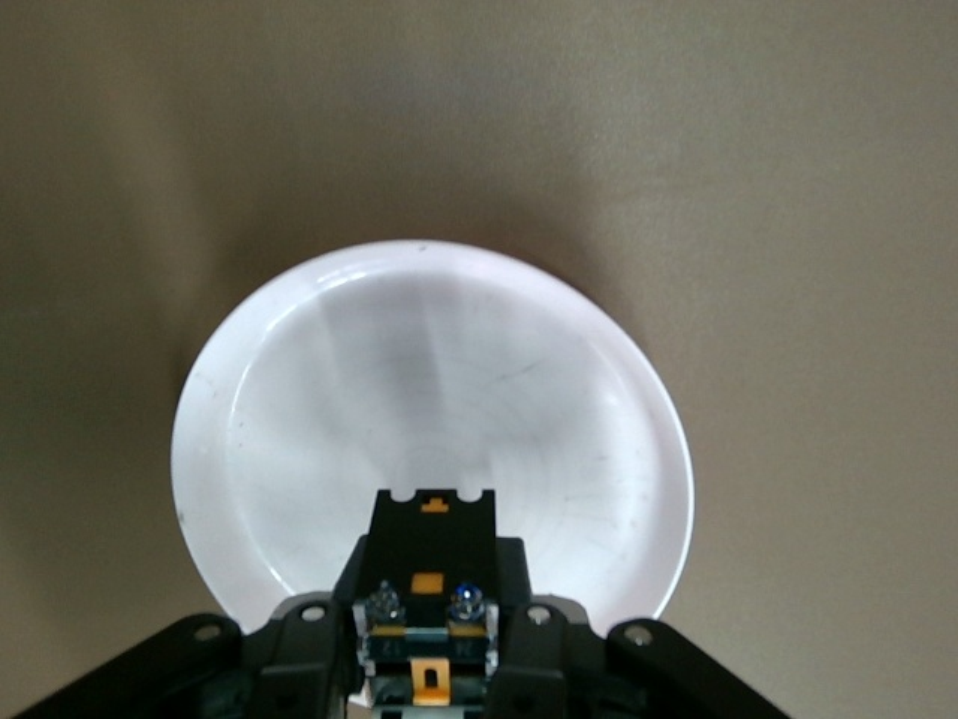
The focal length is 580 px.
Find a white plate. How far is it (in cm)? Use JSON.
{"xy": [404, 366], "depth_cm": 20.7}
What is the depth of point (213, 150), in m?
0.20
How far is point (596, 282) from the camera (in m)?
0.20
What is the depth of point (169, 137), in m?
0.20
